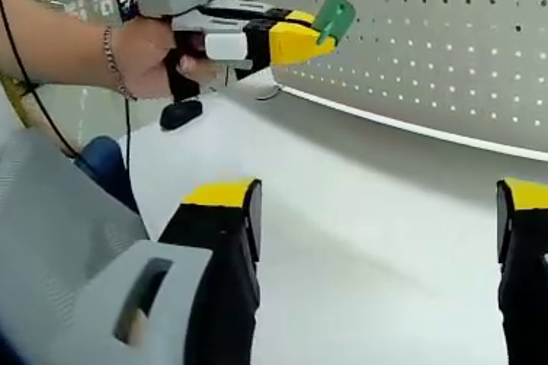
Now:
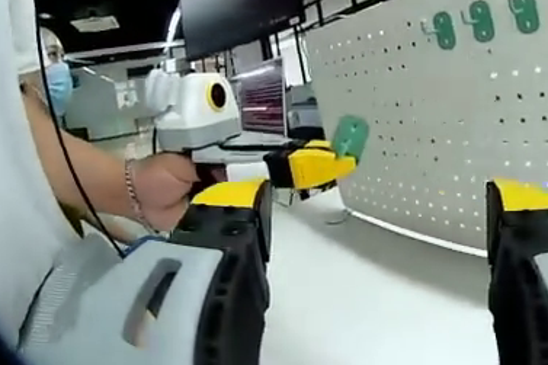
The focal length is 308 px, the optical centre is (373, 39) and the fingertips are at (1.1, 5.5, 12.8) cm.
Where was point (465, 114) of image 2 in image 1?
out of view
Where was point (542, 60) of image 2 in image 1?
out of view
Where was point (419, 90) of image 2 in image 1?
out of view
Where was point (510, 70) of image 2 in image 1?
out of view
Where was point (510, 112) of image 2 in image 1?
out of view
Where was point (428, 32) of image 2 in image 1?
out of view
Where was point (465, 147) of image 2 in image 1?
[389, 26]
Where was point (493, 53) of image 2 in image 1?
out of view
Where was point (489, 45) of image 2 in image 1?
out of view
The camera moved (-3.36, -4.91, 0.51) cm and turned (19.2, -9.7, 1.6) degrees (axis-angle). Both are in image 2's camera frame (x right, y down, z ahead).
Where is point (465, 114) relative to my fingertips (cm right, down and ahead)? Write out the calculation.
Same point in image 1: out of view, so can't triangulate
Depth ≈ 34.1 cm
Right of the camera ≈ 10.8 cm
Down from the camera ≈ 8.8 cm
From the fingertips = (right, down, depth) - fingertips = (10.8, 8.8, 34.1) - (1.1, 5.5, 12.8) = (9.7, 3.3, 21.3) cm
Would closing now pinch that exact spot? no
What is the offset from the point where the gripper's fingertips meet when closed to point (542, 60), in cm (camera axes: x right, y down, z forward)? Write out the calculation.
Same point in image 1: out of view, so can't triangulate
Depth ≈ 26.9 cm
Right of the camera ≈ 16.6 cm
Down from the camera ≈ 2.1 cm
From the fingertips = (right, down, depth) - fingertips = (16.6, 2.1, 26.9) - (1.1, 5.5, 12.8) = (15.5, -3.4, 14.1) cm
Would closing now pinch that exact spot? no
